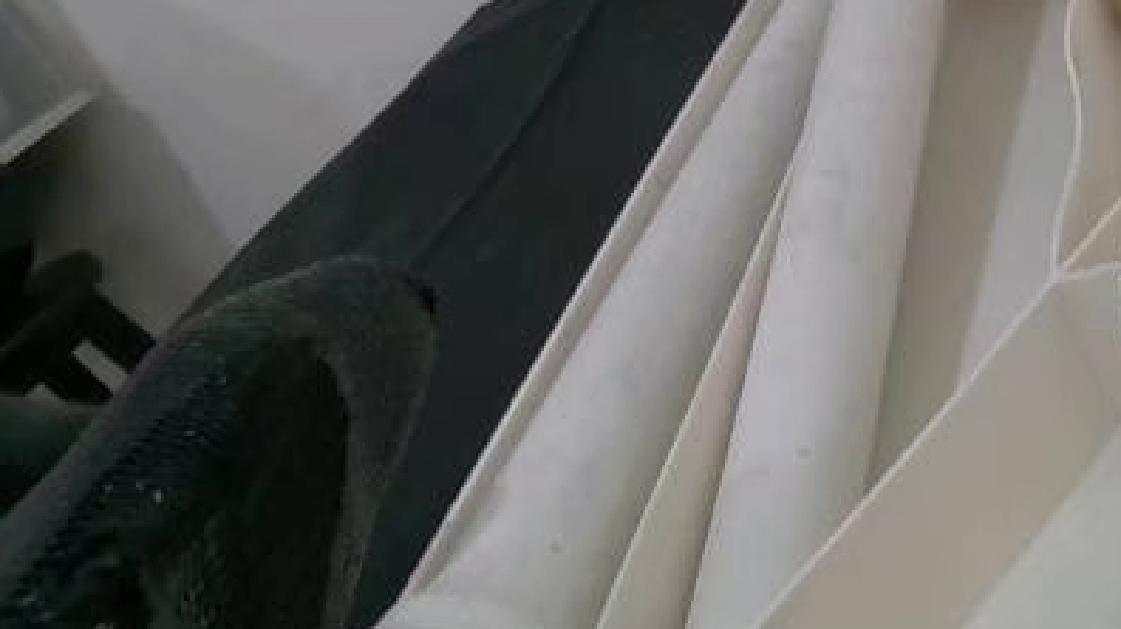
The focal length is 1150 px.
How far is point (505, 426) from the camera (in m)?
0.238
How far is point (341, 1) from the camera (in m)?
0.877
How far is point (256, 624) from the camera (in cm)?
7.0
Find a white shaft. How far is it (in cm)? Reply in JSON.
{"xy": [796, 468], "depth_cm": 18.6}
